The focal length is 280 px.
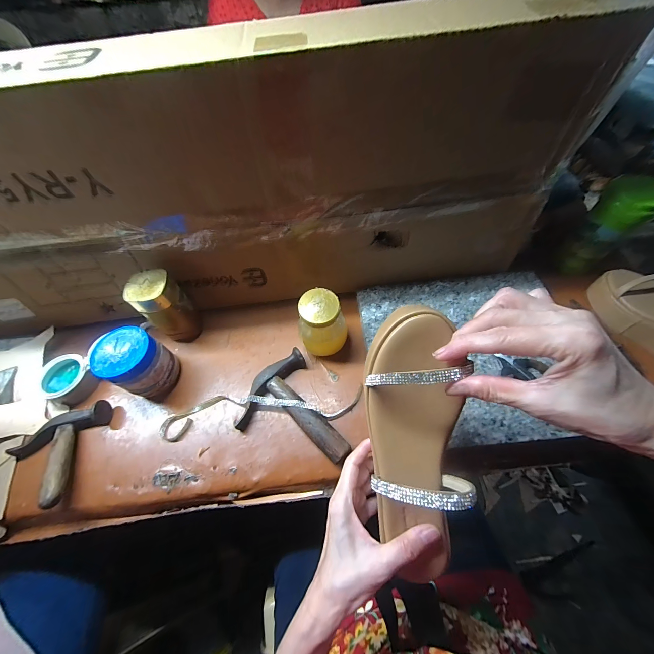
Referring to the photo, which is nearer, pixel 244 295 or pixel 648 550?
pixel 244 295

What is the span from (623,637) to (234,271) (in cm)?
119.1

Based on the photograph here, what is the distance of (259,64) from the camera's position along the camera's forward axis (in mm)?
239

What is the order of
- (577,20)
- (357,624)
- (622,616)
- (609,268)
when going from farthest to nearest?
(622,616)
(609,268)
(357,624)
(577,20)

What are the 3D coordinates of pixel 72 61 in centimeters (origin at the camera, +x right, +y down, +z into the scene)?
(-22.3, -23.3, 24.8)

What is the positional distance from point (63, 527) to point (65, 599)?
123mm

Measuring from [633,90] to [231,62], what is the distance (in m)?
2.184

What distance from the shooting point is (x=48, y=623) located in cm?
36.3

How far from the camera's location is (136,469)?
370mm

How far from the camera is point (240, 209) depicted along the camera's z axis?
0.345 metres

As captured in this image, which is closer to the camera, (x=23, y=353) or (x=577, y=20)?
(x=577, y=20)

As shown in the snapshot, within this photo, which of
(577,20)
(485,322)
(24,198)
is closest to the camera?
(485,322)

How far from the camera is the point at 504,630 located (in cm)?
35.3

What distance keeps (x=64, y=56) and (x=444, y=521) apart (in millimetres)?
533

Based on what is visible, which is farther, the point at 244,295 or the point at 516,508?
the point at 516,508

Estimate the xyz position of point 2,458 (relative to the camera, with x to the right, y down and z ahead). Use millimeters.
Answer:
(-440, 179, 384)

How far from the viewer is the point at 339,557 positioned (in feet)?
0.813

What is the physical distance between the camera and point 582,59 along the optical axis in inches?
10.04

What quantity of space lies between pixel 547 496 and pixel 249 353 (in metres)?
0.940

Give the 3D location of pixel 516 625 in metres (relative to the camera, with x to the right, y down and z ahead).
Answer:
(0.241, 0.379, 0.360)

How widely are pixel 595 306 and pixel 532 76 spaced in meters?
0.354

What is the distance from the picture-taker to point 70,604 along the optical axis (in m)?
0.384

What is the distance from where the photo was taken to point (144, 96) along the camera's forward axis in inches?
9.79
